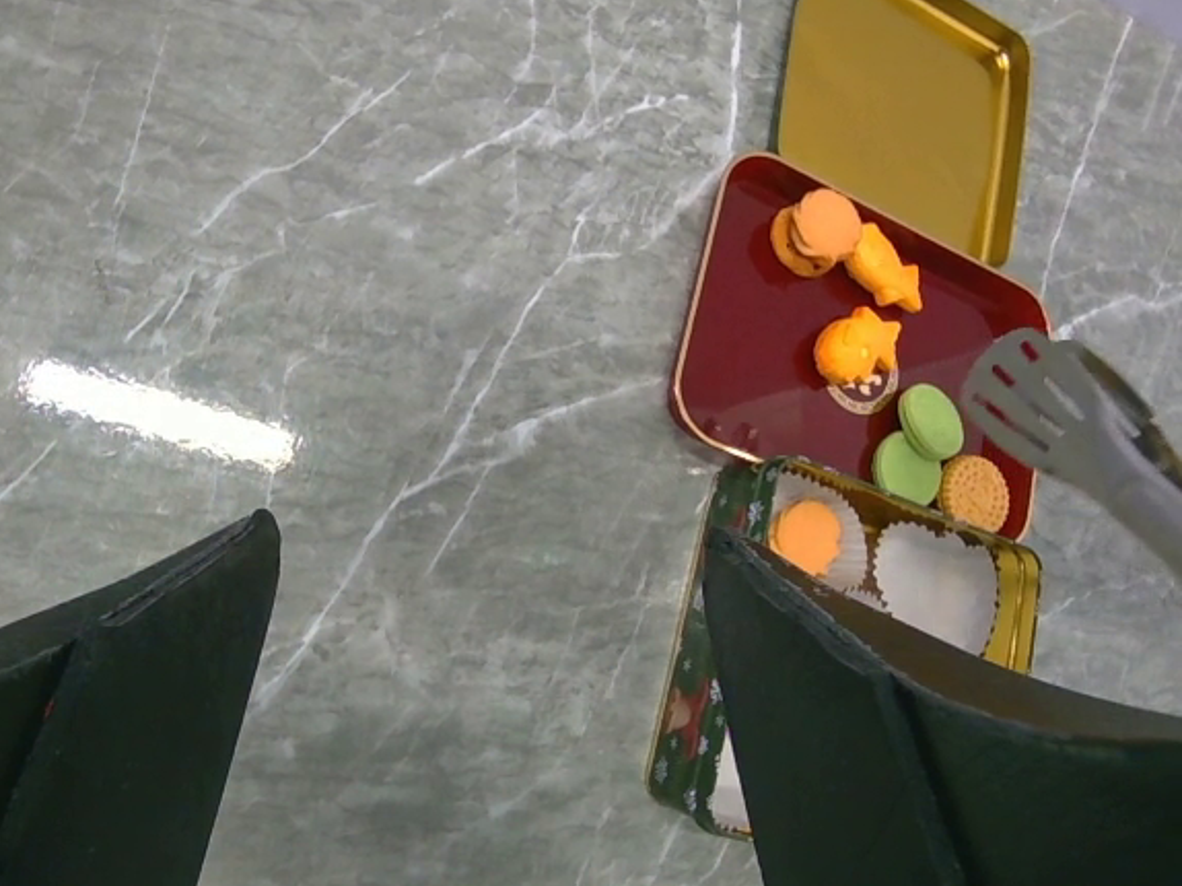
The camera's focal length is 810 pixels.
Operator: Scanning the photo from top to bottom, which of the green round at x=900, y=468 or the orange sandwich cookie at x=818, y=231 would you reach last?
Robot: the green round
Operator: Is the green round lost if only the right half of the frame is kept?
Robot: no
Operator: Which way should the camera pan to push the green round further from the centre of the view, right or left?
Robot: left
